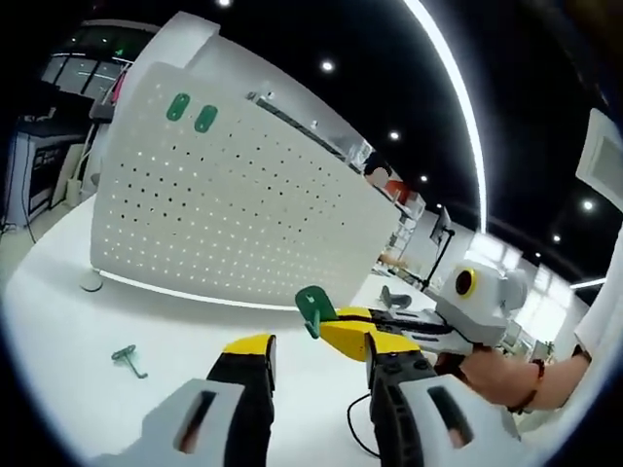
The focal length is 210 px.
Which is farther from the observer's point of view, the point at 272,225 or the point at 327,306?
the point at 272,225

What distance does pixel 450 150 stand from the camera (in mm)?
2696

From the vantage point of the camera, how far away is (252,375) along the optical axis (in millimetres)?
64

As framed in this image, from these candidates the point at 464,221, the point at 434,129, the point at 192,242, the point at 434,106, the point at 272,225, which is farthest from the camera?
the point at 464,221

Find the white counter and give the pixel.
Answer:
(69, 321)

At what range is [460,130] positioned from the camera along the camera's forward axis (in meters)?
2.11

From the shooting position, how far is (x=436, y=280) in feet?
11.20

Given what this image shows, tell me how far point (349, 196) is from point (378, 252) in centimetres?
24.2

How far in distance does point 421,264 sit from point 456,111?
12.912 ft

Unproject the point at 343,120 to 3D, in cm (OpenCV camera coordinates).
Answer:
(45.4, -204.4, 311.0)

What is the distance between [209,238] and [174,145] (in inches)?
6.67

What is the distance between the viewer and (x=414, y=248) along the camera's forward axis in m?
5.12

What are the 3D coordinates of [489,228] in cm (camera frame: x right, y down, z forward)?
(474.9, -28.7, 418.1)

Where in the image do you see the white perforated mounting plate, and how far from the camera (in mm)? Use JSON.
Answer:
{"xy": [224, 209], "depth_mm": 317}

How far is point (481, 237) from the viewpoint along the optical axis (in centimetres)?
446.8

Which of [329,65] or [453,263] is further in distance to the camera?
[453,263]

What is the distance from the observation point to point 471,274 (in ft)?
0.45

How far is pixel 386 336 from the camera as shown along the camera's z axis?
9.8 cm

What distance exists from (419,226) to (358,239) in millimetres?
5413
